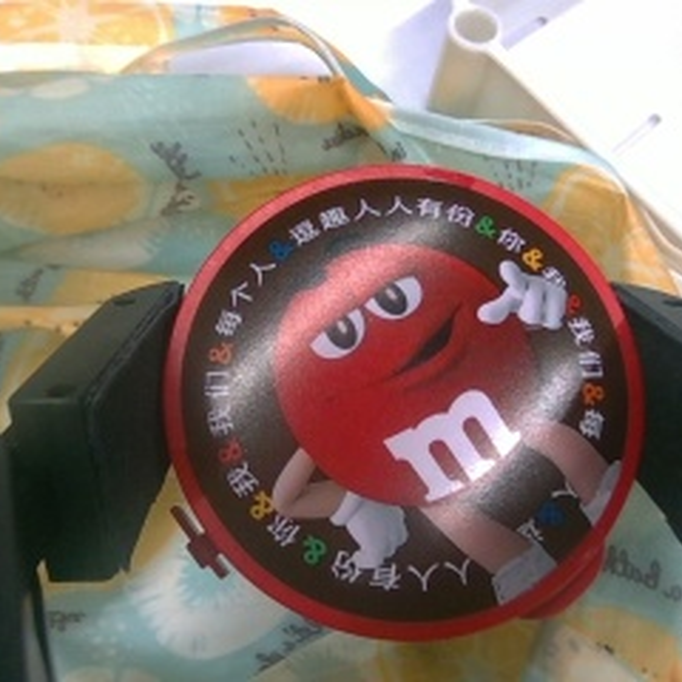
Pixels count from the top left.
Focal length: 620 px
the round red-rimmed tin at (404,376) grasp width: 7 centimeters.
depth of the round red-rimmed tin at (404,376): 9 centimeters.
